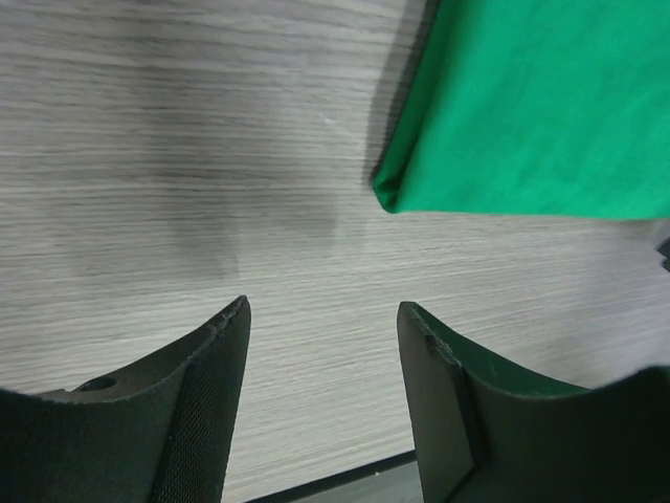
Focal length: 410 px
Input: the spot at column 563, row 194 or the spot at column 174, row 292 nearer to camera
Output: The spot at column 174, row 292
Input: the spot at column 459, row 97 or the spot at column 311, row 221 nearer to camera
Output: The spot at column 459, row 97
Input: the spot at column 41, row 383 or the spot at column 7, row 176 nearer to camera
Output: The spot at column 7, row 176
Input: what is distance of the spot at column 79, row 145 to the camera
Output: 11.3 cm
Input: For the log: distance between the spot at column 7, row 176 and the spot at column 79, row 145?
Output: 2.0 cm
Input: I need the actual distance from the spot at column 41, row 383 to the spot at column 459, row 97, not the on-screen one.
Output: 18.2 cm
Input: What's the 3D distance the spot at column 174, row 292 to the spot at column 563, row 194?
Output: 17.1 cm
